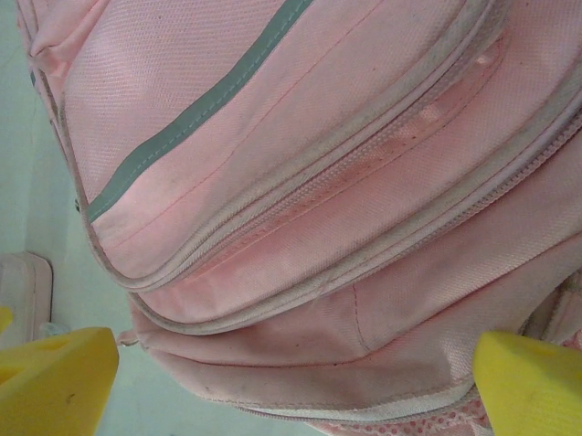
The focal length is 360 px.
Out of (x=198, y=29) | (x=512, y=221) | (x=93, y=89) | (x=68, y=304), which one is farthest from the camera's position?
(x=68, y=304)

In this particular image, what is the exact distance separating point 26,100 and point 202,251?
46.2 cm

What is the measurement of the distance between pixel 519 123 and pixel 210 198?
0.10 meters

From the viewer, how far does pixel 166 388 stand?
290 mm

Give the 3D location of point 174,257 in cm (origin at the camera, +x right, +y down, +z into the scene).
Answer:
(-4.7, 1.6, 14.5)

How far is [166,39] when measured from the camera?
0.491 feet

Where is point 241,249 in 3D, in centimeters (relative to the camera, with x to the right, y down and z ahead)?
(-1.9, 1.2, 13.7)

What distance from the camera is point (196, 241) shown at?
137 millimetres

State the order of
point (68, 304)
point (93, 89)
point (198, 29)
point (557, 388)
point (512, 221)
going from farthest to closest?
point (68, 304)
point (93, 89)
point (198, 29)
point (512, 221)
point (557, 388)

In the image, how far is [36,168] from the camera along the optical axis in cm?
43.3

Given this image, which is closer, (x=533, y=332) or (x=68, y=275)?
(x=533, y=332)

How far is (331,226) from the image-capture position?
0.12 meters

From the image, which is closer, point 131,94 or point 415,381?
point 415,381

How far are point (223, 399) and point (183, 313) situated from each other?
0.04 metres

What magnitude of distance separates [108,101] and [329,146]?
13.7 centimetres

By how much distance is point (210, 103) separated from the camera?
0.448 feet

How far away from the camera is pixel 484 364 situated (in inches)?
3.54

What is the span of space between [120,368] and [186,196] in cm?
26.2

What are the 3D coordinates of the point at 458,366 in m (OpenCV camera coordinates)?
(0.047, 0.042, 0.101)

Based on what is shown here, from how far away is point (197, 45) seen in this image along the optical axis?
14.0cm

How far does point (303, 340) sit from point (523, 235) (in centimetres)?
8.2

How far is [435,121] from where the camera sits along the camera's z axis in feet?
0.31

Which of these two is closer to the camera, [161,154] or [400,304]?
[400,304]
